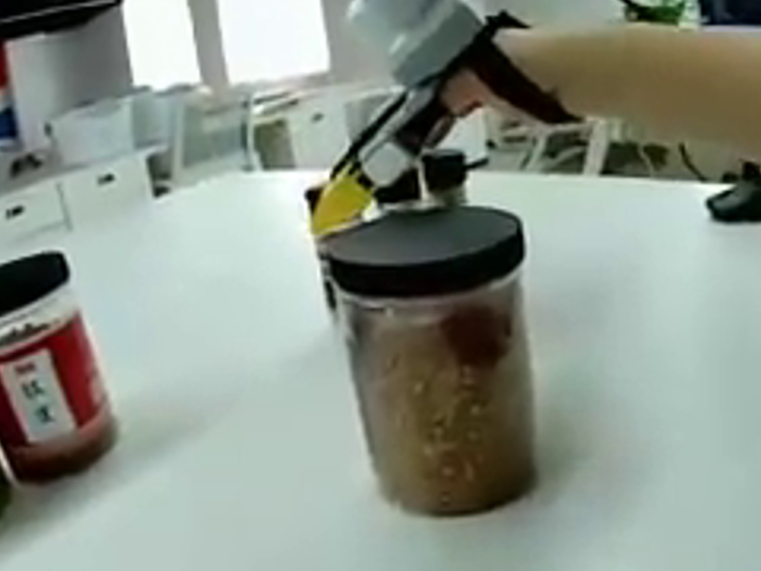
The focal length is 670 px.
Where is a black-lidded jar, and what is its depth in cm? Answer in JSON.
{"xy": [429, 280], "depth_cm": 25.5}
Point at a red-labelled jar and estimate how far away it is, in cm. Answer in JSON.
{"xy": [20, 328], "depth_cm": 32.5}
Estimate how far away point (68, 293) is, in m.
0.355
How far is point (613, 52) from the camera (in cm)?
36.7
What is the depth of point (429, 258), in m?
0.255
